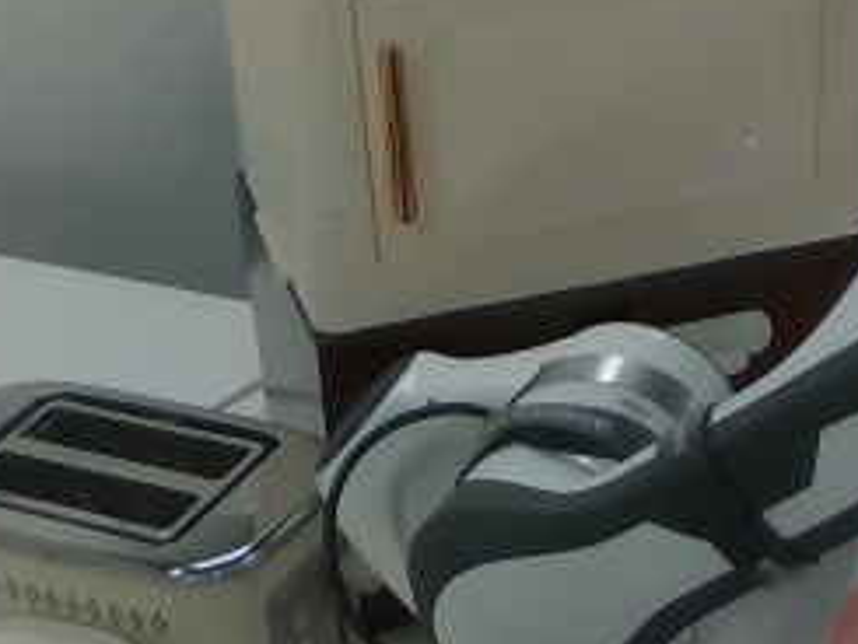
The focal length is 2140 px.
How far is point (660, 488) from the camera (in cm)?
74.1
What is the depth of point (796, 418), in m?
0.71
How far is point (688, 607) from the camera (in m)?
0.76
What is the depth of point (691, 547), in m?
0.75
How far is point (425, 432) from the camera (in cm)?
88.5
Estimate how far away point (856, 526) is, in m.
0.73
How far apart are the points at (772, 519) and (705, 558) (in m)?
0.03
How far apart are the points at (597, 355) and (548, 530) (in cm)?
11.4
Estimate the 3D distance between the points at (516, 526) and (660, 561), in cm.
5.4
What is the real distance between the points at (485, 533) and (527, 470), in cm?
3.5
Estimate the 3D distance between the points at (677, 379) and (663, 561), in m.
0.12
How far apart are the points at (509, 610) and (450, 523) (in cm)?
4.1
